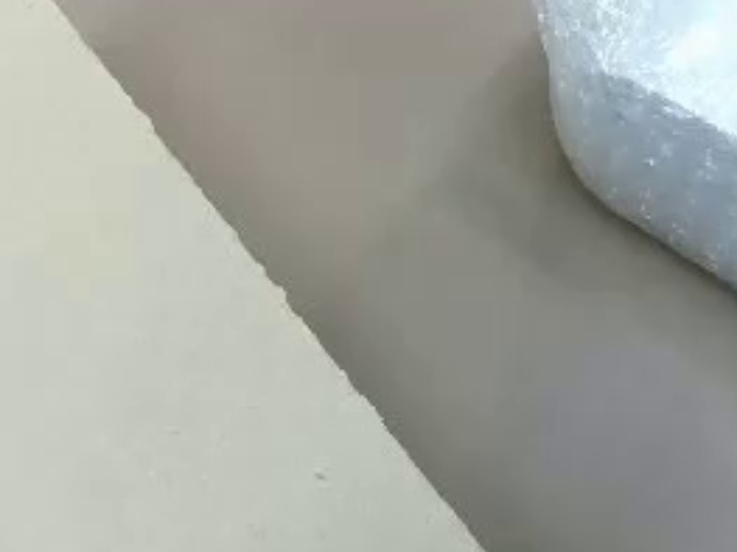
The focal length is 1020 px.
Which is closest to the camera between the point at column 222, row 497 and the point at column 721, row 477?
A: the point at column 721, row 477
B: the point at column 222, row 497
B: the point at column 222, row 497
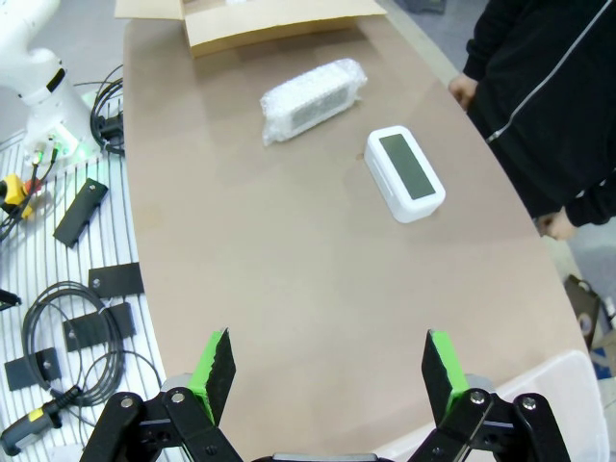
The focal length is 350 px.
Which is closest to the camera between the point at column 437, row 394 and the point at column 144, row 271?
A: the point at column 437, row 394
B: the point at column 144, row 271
A: the point at column 437, row 394
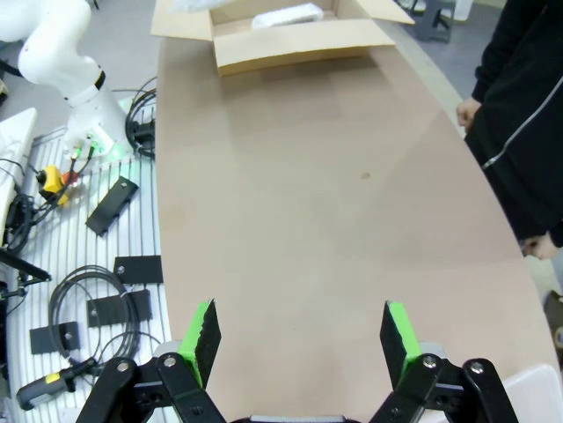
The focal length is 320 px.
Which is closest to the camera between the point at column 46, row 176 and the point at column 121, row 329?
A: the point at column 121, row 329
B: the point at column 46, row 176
A: the point at column 121, row 329
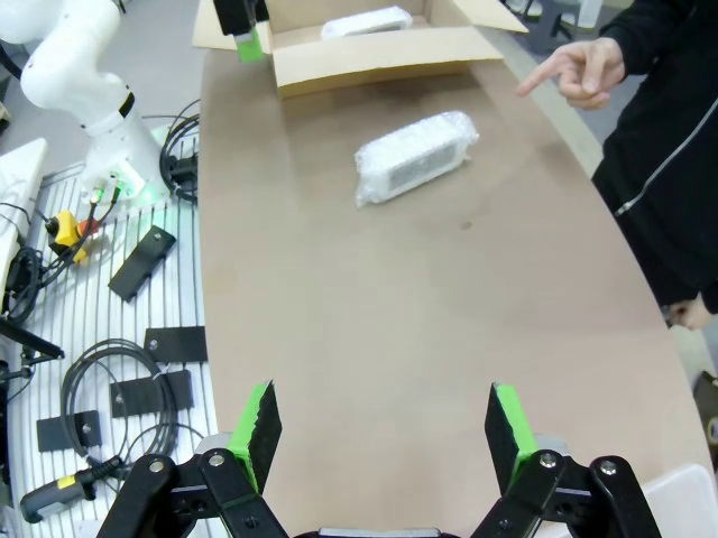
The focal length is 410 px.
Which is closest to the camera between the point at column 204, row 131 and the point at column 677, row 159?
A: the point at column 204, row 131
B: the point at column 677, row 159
B: the point at column 677, row 159
